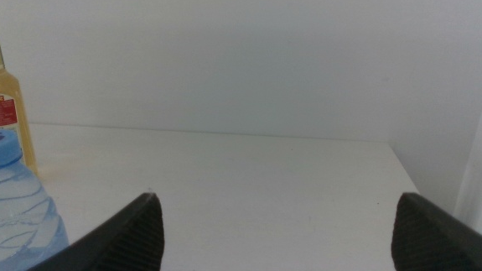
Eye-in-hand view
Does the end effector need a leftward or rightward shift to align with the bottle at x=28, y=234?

Left.

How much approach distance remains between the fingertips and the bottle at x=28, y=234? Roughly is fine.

Around 0.09 m.

